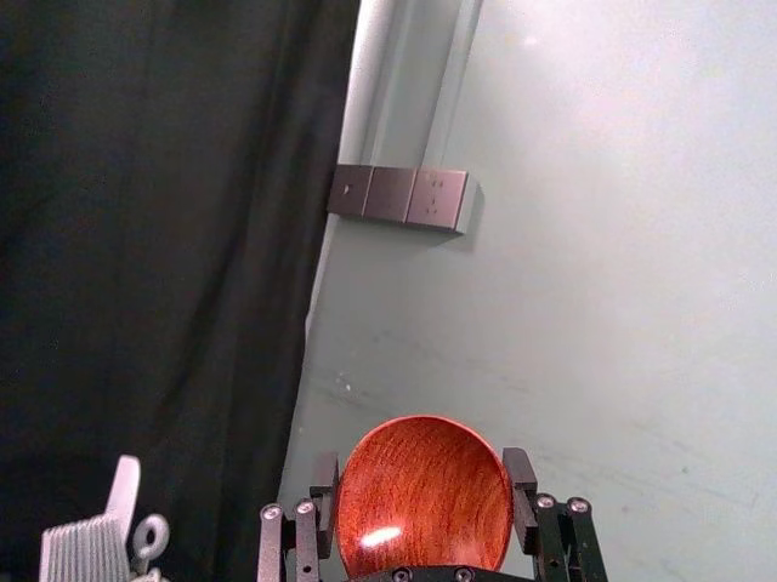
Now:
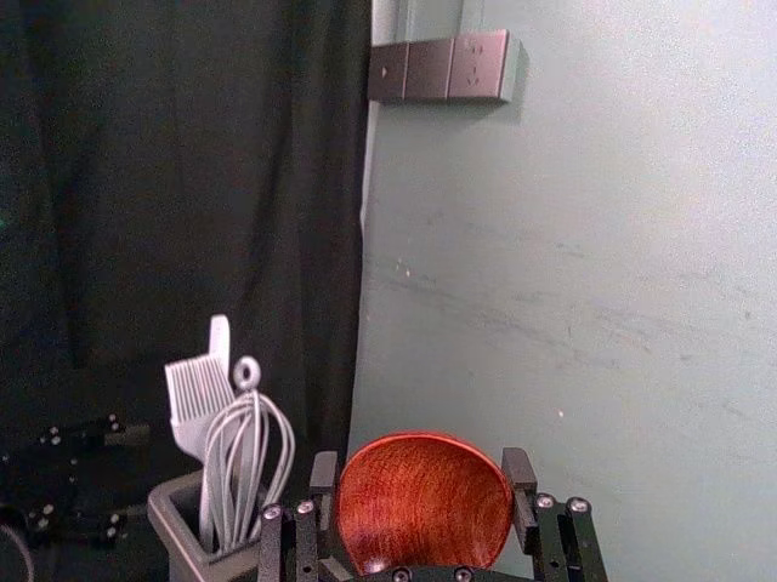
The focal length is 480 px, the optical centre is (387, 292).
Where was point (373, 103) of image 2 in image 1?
[332, 216]
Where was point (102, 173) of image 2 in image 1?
[33, 249]
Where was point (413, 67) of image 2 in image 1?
[375, 189]
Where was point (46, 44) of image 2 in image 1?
[4, 115]
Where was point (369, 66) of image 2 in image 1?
[333, 180]
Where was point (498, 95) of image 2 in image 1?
[454, 227]
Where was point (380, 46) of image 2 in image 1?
[345, 165]
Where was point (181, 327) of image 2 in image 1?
[86, 425]
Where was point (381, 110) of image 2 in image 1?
[340, 224]
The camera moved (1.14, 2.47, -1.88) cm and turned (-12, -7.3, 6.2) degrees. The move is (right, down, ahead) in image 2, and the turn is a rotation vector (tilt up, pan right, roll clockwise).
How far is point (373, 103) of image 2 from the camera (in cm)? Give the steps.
In image 1: (332, 216)
Lens distortion: small
Corrected for the turn = (332, 216) rotated by (12, 7.3, -6.2) degrees = (378, 112)
Shift in y = 112 − 103 = 9 px, too small to triangulate
Depth by eye ≈ 85.1 cm
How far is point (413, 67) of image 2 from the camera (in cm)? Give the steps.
In image 1: (375, 189)
Lens distortion: small
Corrected for the turn = (375, 189) rotated by (12, 7.3, -6.2) degrees = (420, 75)
Shift in y = 75 − 67 = 8 px, too small to triangulate
Depth by eye ≈ 75.2 cm
